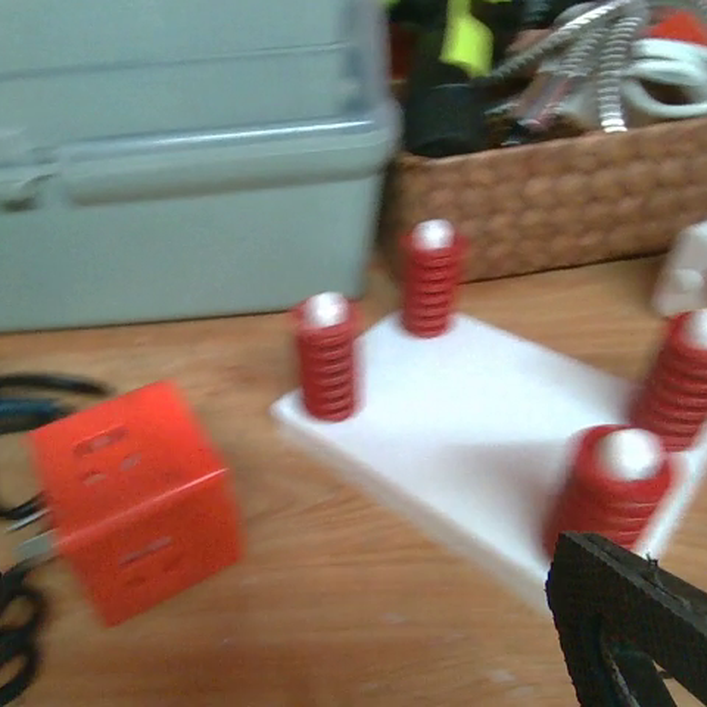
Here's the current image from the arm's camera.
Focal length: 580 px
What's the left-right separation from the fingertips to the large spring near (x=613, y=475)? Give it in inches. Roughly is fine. The left-right offset of the large spring near (x=613, y=475) with respect to the end effector is 4 inches to the right.
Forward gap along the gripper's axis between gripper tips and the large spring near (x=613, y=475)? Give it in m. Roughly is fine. The fingertips would draw even with the large spring near (x=613, y=475) after a forward move of 0.07 metres.
